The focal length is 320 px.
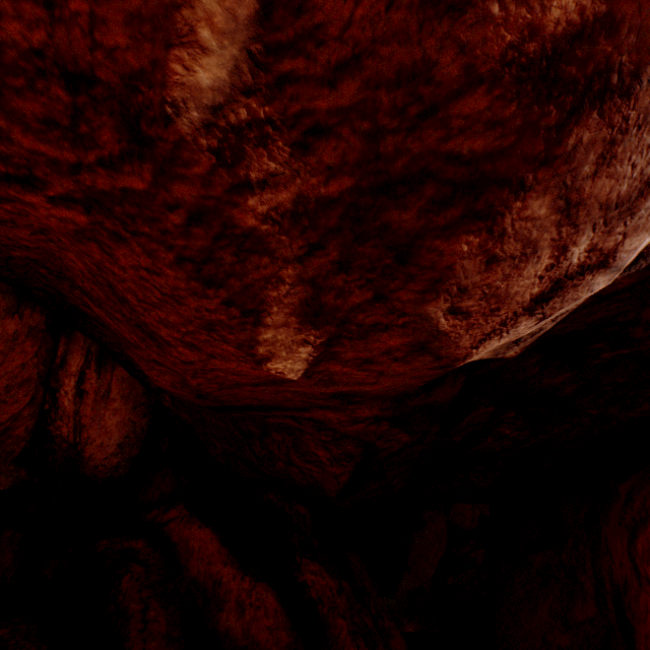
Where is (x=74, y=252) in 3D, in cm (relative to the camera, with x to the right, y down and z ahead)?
(-218, -63, 283)

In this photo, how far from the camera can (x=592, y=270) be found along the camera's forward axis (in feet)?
9.35

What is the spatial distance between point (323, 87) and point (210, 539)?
240 inches

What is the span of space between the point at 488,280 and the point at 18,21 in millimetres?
3024

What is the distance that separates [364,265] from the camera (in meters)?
2.40

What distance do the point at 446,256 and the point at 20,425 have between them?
7694mm

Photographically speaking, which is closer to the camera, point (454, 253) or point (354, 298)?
point (454, 253)

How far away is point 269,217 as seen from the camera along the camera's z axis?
203 centimetres

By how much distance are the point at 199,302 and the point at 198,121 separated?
1215 millimetres

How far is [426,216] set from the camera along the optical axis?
7.12 feet

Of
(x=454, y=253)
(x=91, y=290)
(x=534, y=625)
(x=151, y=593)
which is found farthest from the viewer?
(x=534, y=625)

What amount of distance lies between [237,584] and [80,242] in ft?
15.6

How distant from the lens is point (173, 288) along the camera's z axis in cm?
242

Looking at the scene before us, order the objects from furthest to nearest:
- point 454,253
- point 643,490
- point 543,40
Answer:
point 643,490 → point 454,253 → point 543,40

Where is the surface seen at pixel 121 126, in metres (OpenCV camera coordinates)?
(-1.04, -1.02, 1.66)

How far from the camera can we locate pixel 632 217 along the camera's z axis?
249 centimetres

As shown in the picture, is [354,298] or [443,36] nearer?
[443,36]

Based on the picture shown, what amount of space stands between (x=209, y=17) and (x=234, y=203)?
31.5 inches

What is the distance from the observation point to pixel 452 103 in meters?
1.73

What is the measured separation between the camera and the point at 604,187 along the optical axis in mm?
2215

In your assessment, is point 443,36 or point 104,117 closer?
point 443,36

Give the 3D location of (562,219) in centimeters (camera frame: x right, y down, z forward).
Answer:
(168, -74, 230)

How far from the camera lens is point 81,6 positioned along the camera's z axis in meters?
1.37
